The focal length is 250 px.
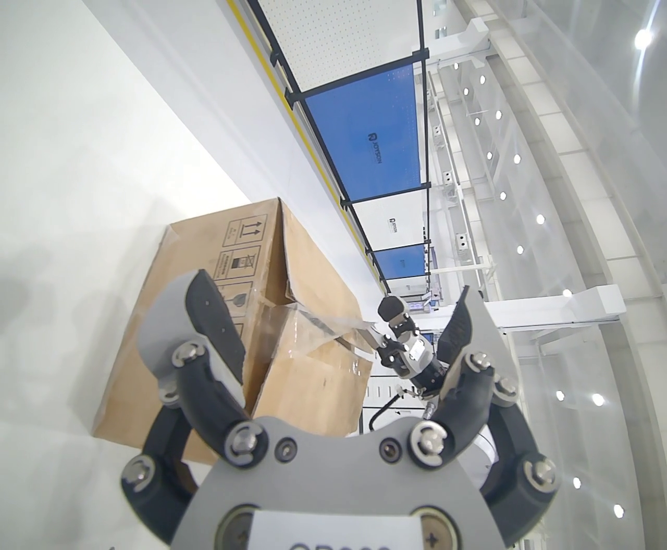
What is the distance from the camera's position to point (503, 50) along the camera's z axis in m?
4.543

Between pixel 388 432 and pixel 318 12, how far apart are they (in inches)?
86.40

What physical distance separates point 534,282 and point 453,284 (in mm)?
1637

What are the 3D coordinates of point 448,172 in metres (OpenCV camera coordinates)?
(2.613, -2.437, 5.792)

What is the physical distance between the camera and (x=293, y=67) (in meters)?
1.749

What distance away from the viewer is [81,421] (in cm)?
20.4

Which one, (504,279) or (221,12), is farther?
(504,279)

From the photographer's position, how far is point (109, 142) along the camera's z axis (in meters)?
0.252

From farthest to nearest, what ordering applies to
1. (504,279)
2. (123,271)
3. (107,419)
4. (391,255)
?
(504,279), (391,255), (123,271), (107,419)

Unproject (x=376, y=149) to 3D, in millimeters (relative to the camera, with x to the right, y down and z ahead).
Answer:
(372, -1210, 2371)

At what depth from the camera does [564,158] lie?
4078 mm

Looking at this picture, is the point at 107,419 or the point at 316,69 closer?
the point at 107,419

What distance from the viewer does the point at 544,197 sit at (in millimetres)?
4666

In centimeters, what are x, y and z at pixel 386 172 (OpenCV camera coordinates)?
(50.8, -108.1, 258.7)

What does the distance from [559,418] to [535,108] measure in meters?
6.107

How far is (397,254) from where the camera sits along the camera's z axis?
12.790 feet

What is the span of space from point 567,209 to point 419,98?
421.7 centimetres

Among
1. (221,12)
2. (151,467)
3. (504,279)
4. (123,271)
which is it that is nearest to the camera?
(151,467)

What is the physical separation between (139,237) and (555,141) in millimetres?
6118

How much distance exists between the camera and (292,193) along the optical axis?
188.1 cm

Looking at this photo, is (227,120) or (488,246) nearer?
(227,120)

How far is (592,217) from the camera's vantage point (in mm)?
3844

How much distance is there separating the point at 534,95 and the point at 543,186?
1.725m
